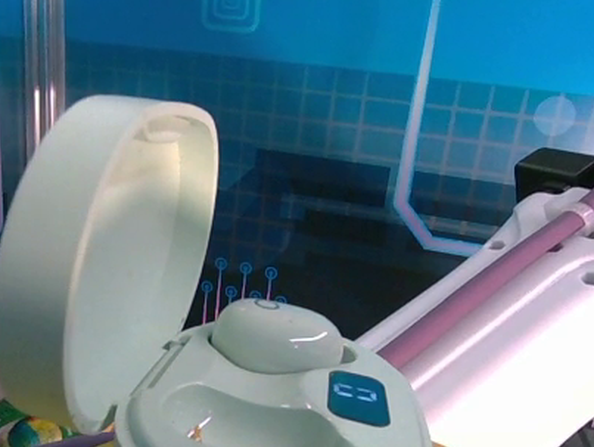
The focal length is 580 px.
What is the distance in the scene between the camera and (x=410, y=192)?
0.73 m

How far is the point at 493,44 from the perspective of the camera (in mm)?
674

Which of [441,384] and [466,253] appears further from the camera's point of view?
[466,253]

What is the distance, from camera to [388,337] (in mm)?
167

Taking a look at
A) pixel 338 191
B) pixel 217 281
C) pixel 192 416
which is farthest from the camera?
pixel 217 281

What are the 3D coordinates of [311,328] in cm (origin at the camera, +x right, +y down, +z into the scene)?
(0.2, 1.7, 9.1)

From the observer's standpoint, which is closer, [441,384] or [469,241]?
[441,384]

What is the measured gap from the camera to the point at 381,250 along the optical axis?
74.8 centimetres

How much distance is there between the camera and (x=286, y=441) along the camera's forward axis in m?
0.08

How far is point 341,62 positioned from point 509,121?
0.21 m

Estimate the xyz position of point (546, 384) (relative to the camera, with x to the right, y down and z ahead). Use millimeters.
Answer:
(69, 45, 159)

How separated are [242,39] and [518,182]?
0.56 metres

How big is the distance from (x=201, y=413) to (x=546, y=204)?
164mm

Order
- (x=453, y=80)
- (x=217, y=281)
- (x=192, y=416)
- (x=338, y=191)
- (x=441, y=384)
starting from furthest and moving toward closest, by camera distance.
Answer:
(x=217, y=281)
(x=338, y=191)
(x=453, y=80)
(x=441, y=384)
(x=192, y=416)

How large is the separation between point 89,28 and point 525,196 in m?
0.70

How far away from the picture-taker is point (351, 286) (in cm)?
76.8

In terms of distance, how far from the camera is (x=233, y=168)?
77.0 cm

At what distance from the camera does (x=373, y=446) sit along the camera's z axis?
73 mm

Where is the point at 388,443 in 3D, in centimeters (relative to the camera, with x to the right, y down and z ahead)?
(1.2, 2.9, 7.4)

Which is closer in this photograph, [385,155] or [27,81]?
[385,155]

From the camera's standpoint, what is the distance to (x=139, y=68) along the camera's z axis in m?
0.77

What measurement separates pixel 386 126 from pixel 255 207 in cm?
20.0

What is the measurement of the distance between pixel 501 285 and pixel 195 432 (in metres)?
0.12
